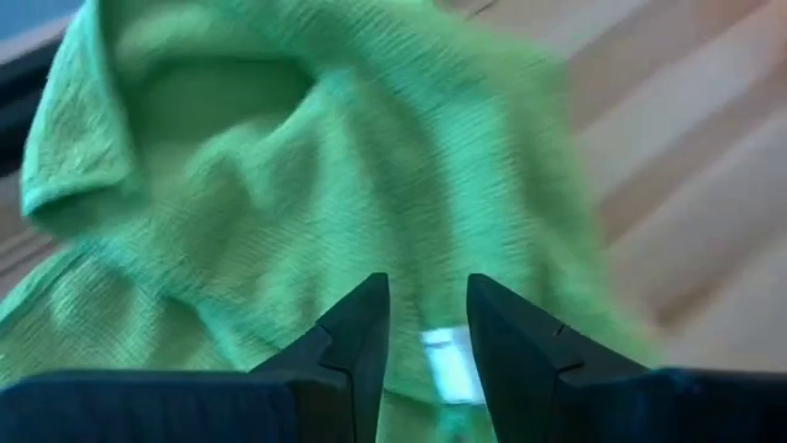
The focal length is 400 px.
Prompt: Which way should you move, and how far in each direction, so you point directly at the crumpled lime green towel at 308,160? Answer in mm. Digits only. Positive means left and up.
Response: +35, +34

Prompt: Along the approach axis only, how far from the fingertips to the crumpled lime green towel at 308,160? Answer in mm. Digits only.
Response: 16

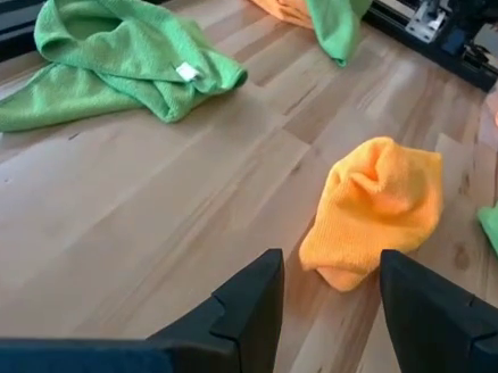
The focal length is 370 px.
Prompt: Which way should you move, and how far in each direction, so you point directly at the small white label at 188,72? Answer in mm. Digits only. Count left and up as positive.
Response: +128, +54

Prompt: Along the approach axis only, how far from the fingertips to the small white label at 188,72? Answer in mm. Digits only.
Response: 300

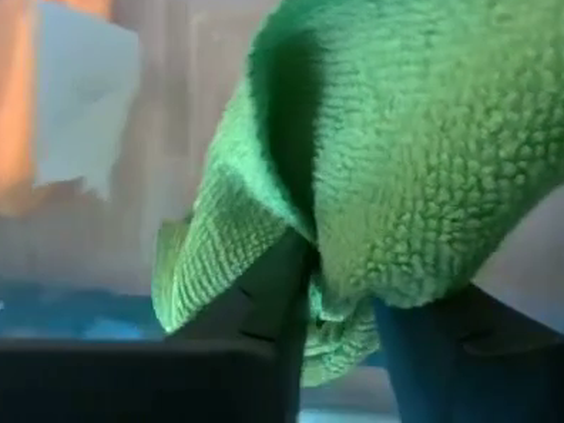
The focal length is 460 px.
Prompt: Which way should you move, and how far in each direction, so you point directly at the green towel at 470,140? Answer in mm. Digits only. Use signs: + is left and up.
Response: -15, +37

